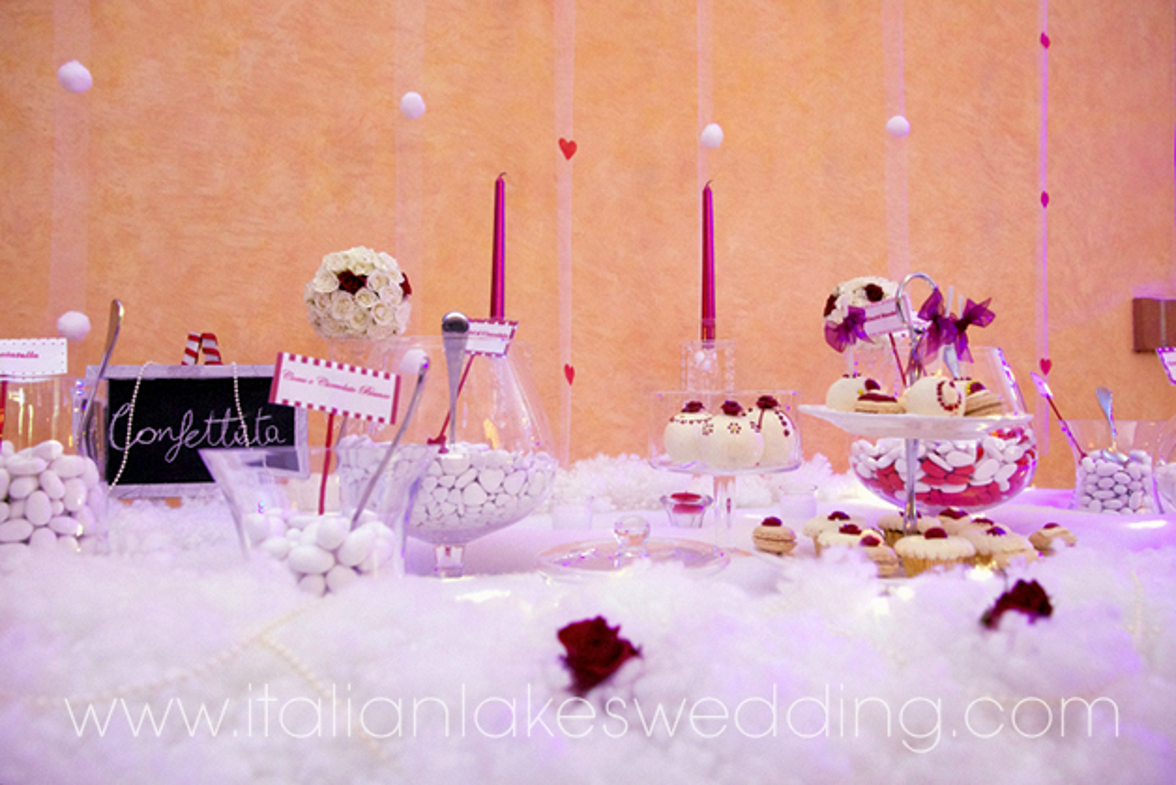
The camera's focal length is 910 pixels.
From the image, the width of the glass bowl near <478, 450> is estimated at 24.4 centimetres.
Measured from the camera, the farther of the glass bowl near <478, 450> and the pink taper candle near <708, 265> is the pink taper candle.
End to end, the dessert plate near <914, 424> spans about 25.2 centimetres.
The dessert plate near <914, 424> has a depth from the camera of 98.0 centimetres.
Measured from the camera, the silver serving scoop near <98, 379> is 93.5 centimetres away.
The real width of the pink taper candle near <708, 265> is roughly 1.9 centimetres.
